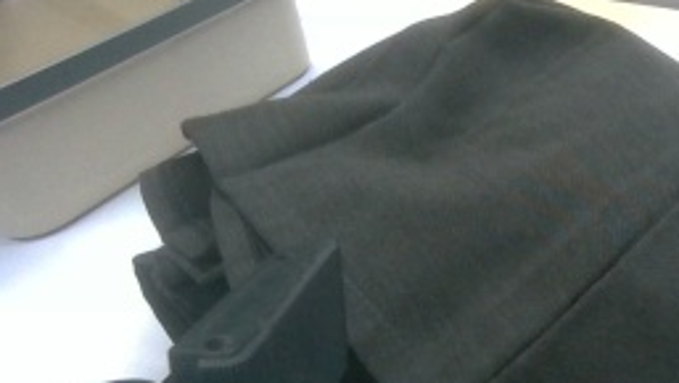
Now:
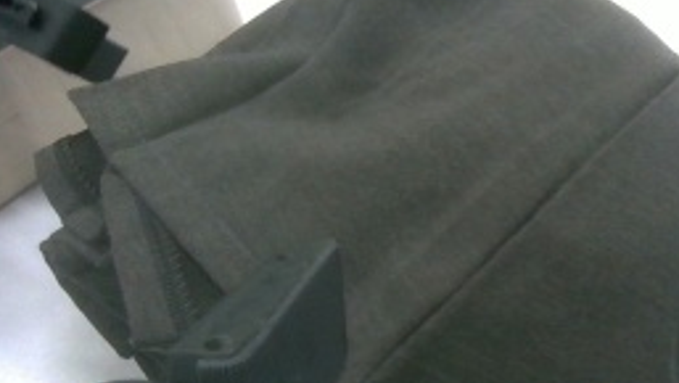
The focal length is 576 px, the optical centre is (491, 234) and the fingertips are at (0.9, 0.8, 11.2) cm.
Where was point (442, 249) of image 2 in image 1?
[531, 290]
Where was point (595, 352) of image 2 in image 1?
out of view
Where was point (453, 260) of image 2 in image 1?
[541, 300]
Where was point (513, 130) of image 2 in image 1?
[596, 182]
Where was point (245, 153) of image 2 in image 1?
[344, 188]
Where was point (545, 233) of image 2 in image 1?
[626, 281]
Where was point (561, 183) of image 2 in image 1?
[641, 235]
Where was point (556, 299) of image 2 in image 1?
[636, 344]
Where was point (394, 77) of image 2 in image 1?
[480, 125]
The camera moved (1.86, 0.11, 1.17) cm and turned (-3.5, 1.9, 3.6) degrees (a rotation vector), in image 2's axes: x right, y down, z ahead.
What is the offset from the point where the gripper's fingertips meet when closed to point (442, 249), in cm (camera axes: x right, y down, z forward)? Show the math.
Match in image 1: (531, 290)
Lens distortion: small
Without the rotation = (531, 290) rotated by (3.5, -1.9, -3.6) degrees = (514, 253)
Parallax in x = 514 - 442 = 72 px
Pixels from centre = 514 - 491 = 23 px
Depth = (focal length · move right - pixels from centre · move ahead) / parallax = (576 · 1.86 - 23 · 1.17) / 72 = (1071.36 - 26.91) / 72 = 1044.45 / 72 = 14.5 cm
Right of the camera = (x - centre x) · depth / focal length = (442 - 491) · 14.5 / 576 = -1.2 cm
Down from the camera = (y - centre y) · depth / focal length = (249 - 234) · 14.5 / 576 = 0.4 cm
From the fingertips = (right, down, depth) - fingertips = (-1.2, 0.4, 14.5) - (0.9, 0.8, 11.2) = (-2.1, -0.4, 3.3) cm
Is that point where the fingertips would close? no
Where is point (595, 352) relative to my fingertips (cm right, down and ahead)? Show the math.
Match in image 1: out of view, so can't triangulate
Estimated depth ≈ 13.8 cm
Right of the camera = (x - centre x) · depth / focal length = (595 - 491) · 13.8 / 576 = 2.5 cm
Down from the camera = (y - centre y) · depth / focal length = (352 - 234) · 13.8 / 576 = 2.8 cm
From the fingertips = (right, down, depth) - fingertips = (2.5, 2.8, 13.8) - (0.9, 0.8, 11.2) = (1.6, 2.0, 2.6) cm
Is that point where the fingertips would close? no
